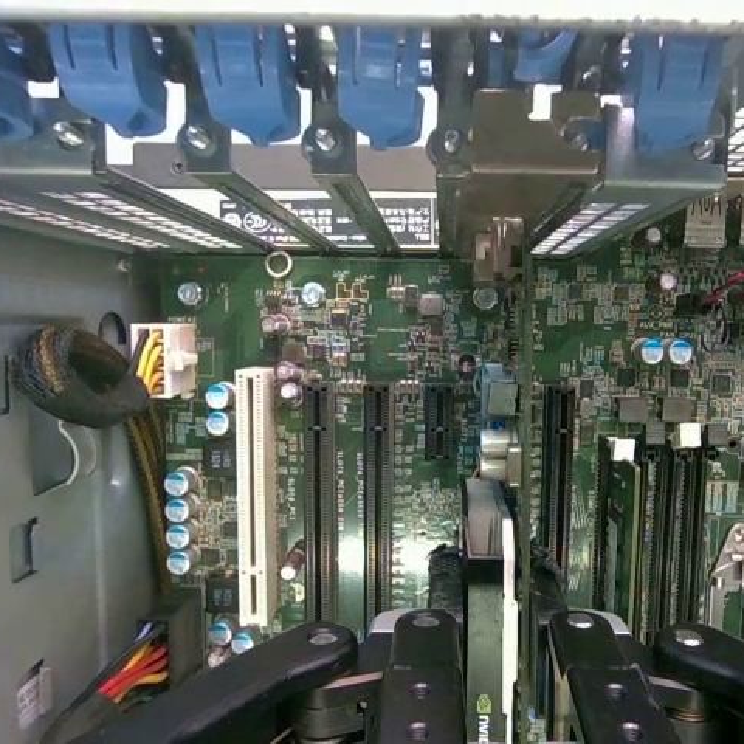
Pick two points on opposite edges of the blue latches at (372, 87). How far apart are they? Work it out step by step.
Actual size ≈ 1.1 cm
Opposite edges: (336, 88), (417, 87)
Size in the image = √((417 - 336)² + (88 - 87)²) = 81 px
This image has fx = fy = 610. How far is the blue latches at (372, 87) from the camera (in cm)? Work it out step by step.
Depth = focal length · actual size / size in the image = 610 · 1.1 / 81 = 8.3 cm
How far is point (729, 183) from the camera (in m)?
0.18
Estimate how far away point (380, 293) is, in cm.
20.7
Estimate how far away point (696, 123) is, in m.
0.09
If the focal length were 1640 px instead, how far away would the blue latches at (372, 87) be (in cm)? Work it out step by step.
Depth = focal length · actual size / size in the image = 1640 · 1.1 / 81 = 22.3 cm
